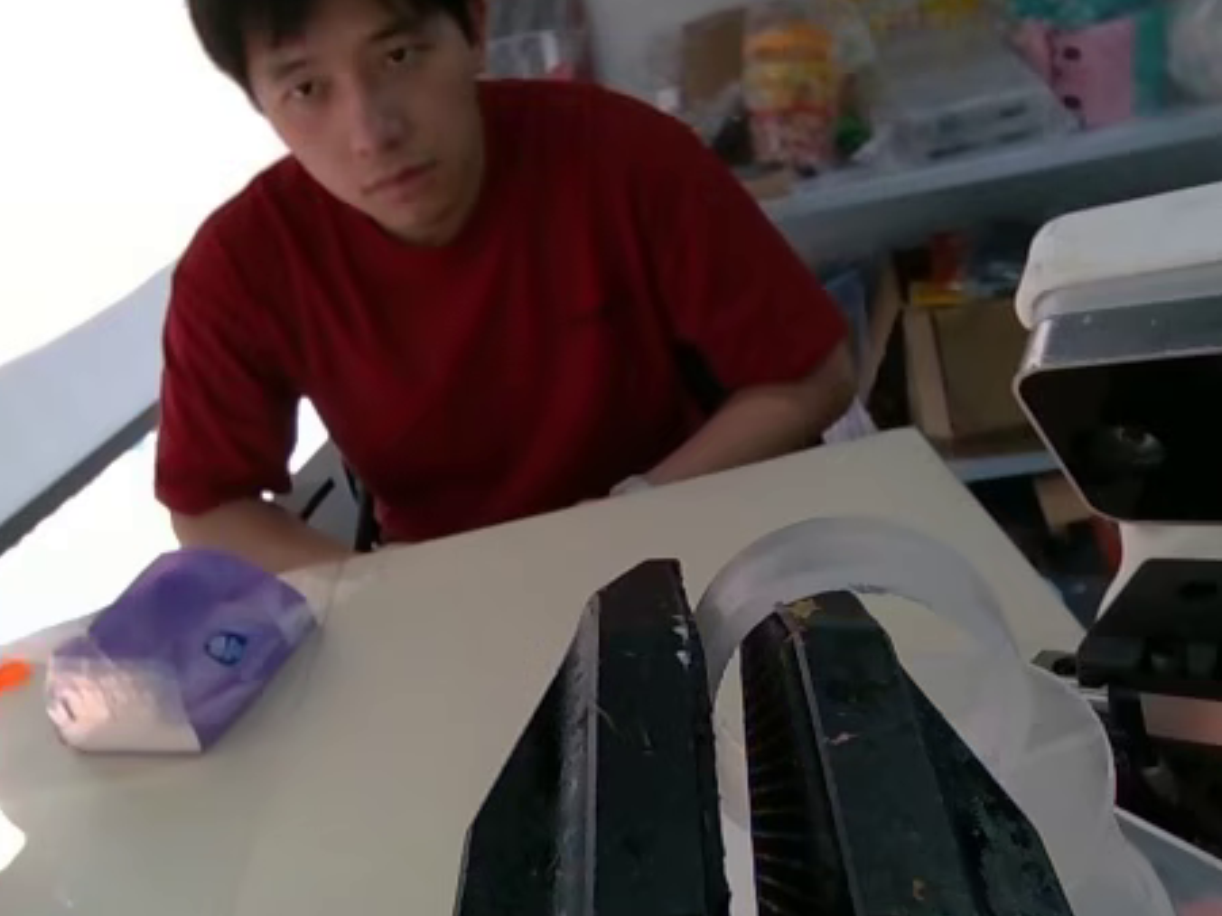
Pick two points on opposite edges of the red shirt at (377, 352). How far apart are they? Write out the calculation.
Physical size ≈ 57.2 cm
Edge pixels: (161, 435), (756, 207)
Size in the image = √((756 - 161)² + (435 - 207)²) = 637 px
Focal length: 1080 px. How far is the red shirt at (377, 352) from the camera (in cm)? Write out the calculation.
Depth = focal length · physical size / size in the image = 1080 · 57.2 / 637 = 97.0 cm
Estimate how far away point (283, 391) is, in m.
0.983
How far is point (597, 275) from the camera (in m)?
0.887
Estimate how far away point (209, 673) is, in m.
0.572
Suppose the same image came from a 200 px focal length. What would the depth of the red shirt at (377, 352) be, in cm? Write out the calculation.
Depth = focal length · physical size / size in the image = 200 · 57.2 / 637 = 18.0 cm
